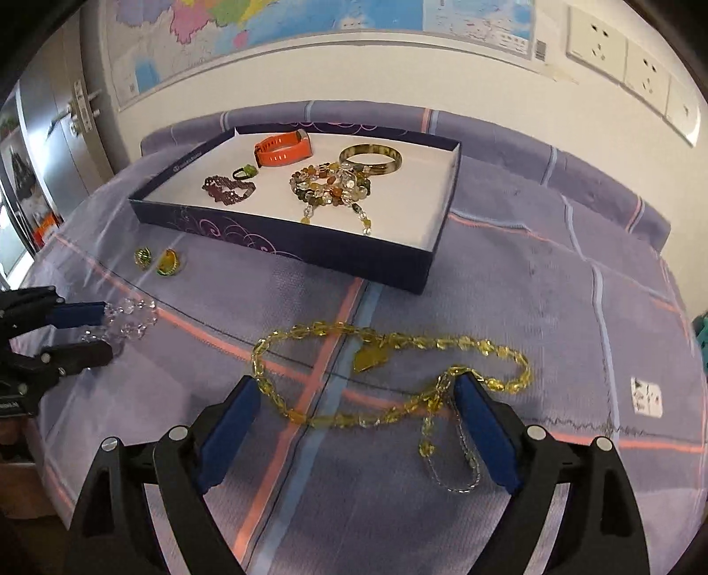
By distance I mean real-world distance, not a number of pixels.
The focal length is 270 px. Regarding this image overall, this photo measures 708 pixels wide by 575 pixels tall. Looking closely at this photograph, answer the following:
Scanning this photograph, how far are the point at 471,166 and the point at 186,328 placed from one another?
0.296 metres

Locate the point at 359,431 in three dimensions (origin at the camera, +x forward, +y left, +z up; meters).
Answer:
(0.104, -0.002, -0.052)

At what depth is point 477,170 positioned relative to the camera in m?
0.238

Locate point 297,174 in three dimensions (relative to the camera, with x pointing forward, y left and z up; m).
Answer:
(0.213, 0.051, 0.116)

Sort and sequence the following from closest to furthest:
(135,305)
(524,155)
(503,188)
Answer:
(135,305) → (503,188) → (524,155)

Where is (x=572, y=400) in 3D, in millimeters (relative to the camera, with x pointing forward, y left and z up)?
(102, -114, -49)

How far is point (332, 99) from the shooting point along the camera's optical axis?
301 mm

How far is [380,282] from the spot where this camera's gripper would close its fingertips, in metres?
0.056

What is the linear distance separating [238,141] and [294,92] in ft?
0.386

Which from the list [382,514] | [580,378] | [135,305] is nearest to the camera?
[382,514]

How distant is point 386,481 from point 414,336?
7.0cm

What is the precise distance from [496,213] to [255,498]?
0.245 metres

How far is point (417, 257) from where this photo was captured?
0.412 ft

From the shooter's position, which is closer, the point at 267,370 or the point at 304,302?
the point at 267,370

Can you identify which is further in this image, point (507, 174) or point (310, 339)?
point (507, 174)

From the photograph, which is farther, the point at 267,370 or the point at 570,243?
the point at 570,243

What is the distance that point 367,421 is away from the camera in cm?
10.7

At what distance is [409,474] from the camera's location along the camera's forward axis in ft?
0.301

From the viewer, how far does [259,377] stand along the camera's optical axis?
0.393 ft

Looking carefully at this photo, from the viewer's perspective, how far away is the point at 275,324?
0.137m

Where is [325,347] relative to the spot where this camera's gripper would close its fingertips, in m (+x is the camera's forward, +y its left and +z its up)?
(0.000, 0.016, 0.017)

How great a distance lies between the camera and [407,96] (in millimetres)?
269

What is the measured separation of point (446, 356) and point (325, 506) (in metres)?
0.087

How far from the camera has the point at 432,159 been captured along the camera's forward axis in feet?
0.785

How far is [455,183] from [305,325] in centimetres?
14.7

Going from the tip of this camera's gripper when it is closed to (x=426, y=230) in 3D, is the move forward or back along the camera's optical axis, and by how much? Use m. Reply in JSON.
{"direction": "forward", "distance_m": 0.050}

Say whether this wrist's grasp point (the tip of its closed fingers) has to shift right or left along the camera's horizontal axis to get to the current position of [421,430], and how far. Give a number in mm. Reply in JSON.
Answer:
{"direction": "right", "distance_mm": 26}
